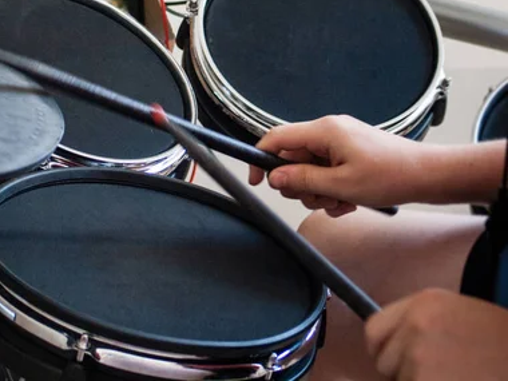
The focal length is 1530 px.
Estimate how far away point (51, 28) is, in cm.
137.0
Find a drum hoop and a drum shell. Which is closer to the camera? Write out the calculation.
Drum hoop: at (129, 350), depth ≈ 103.0 cm
Drum shell: at (256, 115), depth ≈ 131.8 cm
Compare the depths: 103.0 < 131.8
Closer to the camera: drum hoop
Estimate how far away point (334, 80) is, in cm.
138.9
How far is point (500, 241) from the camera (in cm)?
110.0
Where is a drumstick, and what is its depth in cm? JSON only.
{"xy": [129, 108], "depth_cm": 109.9}
